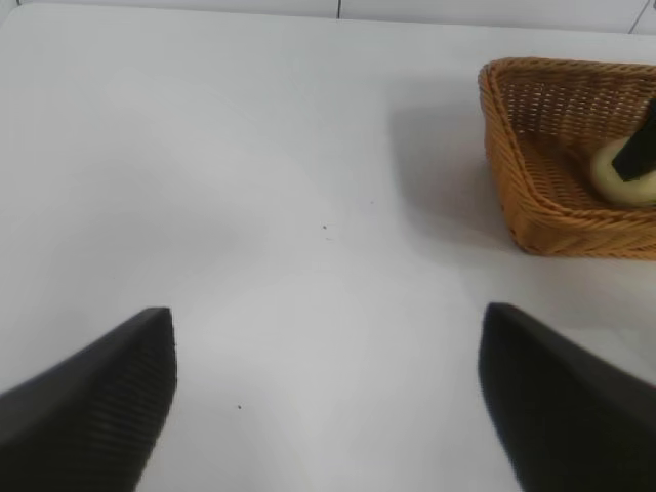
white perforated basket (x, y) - Not in frame
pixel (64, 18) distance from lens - 62.8 cm
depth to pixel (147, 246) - 43.6 cm
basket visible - Y
